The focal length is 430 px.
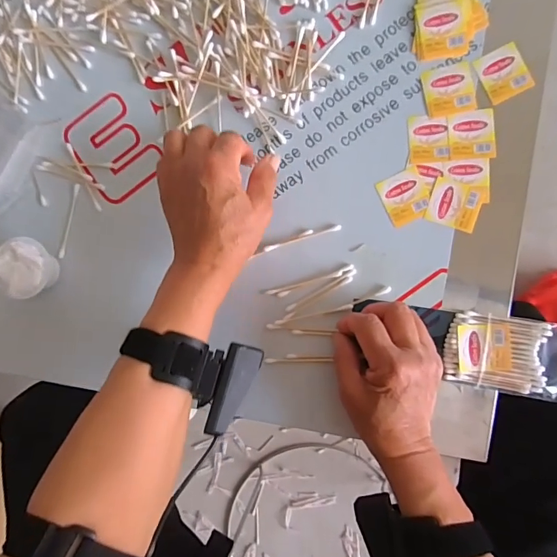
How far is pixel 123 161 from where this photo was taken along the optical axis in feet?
1.38

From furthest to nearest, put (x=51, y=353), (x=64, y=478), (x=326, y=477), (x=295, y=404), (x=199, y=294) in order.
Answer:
(x=326, y=477)
(x=51, y=353)
(x=295, y=404)
(x=199, y=294)
(x=64, y=478)

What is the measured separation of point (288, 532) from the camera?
797 millimetres

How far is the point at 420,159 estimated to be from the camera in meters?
0.38

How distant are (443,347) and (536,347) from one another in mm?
75

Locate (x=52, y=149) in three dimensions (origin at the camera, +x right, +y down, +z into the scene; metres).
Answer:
(-0.212, -0.119, 0.423)

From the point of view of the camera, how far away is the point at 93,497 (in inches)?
9.53

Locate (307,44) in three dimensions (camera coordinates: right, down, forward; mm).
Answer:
(27, -208, 397)

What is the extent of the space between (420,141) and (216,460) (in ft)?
2.31

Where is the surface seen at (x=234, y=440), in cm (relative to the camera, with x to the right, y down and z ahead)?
(-8.5, 32.3, 82.9)

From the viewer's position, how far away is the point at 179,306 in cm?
30.5

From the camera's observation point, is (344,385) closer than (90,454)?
No

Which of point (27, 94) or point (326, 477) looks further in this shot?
point (326, 477)

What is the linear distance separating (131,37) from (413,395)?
1.338ft

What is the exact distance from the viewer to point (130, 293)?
1.373 ft

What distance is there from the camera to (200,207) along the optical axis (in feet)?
1.04

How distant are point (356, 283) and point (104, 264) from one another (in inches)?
9.43

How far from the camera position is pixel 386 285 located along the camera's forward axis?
14.83 inches

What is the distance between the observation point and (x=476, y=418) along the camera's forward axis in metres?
0.35

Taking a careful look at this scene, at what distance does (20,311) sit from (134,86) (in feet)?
0.77

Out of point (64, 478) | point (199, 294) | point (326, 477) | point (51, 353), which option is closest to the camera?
point (64, 478)

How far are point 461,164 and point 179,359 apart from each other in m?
0.29

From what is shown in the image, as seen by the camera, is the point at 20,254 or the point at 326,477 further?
the point at 326,477
